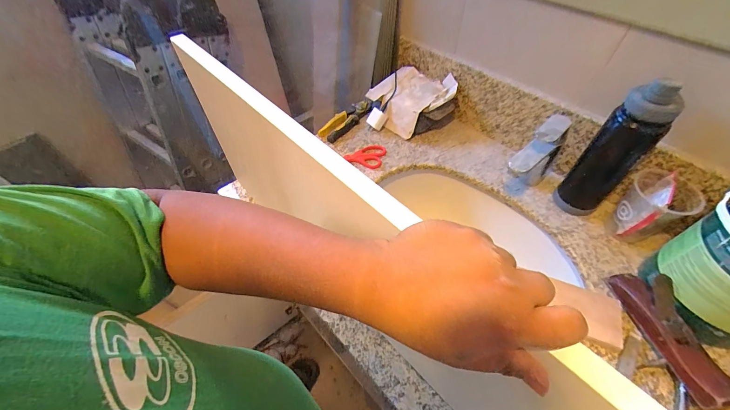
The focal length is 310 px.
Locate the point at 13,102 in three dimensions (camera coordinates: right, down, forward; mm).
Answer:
(-1267, -370, 1106)

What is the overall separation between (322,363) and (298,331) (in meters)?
0.20

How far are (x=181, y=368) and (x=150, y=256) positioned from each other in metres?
0.10

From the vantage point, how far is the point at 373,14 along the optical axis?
76.9 cm

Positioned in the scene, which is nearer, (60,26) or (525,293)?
(525,293)

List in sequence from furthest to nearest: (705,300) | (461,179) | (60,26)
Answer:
1. (60,26)
2. (461,179)
3. (705,300)

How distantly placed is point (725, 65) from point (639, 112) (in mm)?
173

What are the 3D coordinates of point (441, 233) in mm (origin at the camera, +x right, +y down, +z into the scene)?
(53, 20, 213)

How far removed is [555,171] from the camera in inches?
27.24

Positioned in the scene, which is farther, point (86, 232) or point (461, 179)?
point (461, 179)

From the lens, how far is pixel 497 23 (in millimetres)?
732

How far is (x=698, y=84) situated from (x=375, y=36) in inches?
26.38

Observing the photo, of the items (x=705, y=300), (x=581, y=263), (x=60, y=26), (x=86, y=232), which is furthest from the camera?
(x=60, y=26)

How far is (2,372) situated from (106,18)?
1.04 metres

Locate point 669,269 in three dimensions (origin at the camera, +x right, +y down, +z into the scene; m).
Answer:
(0.468, 0.100, 0.471)

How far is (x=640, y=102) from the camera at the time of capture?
0.46 metres

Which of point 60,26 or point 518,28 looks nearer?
point 518,28

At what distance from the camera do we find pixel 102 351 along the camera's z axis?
18.1 cm

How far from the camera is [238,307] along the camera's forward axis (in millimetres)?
1149

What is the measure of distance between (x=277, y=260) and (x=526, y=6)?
79.8 centimetres

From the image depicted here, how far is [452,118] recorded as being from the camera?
80.7 centimetres

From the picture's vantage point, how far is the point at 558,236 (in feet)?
1.99

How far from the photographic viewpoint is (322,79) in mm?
962
